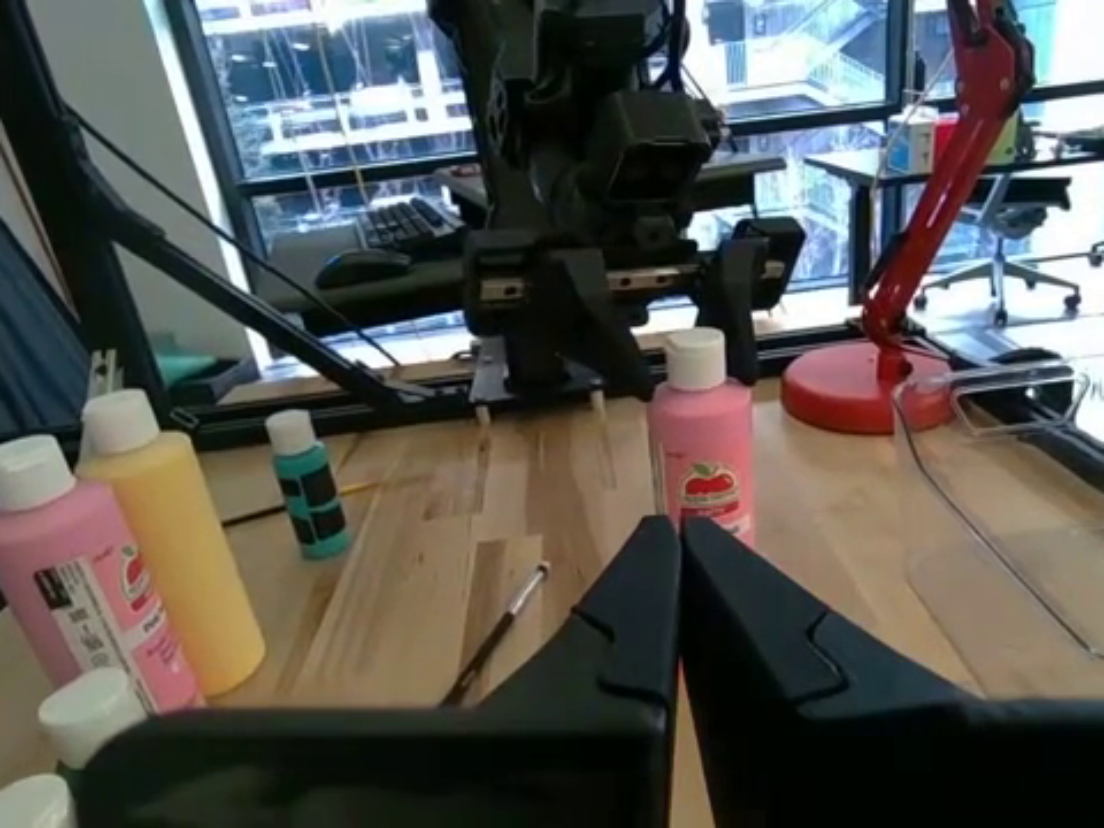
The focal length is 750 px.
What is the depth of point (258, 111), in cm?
327.0
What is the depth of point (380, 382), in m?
0.71
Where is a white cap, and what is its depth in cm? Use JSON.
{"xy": [90, 709], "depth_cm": 24.8}
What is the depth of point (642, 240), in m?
0.38
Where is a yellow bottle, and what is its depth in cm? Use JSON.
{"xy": [143, 461], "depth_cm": 34.7}
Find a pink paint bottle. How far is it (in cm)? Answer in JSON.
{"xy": [56, 541], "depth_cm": 29.9}
